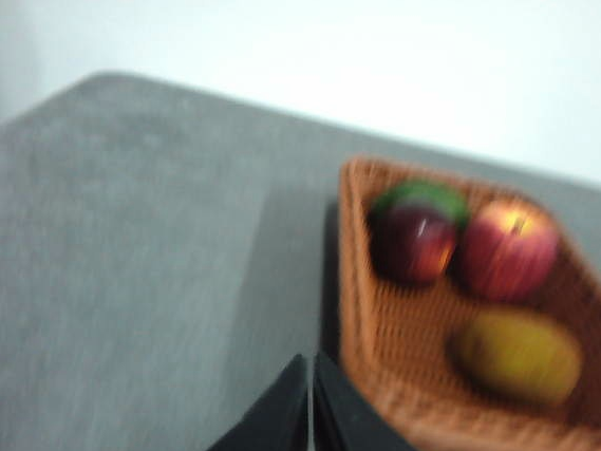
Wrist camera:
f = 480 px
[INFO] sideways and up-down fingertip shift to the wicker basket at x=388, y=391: Right 3 centimeters; down 6 centimeters
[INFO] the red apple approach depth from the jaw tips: 23 centimeters
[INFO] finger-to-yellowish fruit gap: 19 centimeters
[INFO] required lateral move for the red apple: Right
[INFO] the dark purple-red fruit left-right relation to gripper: Right
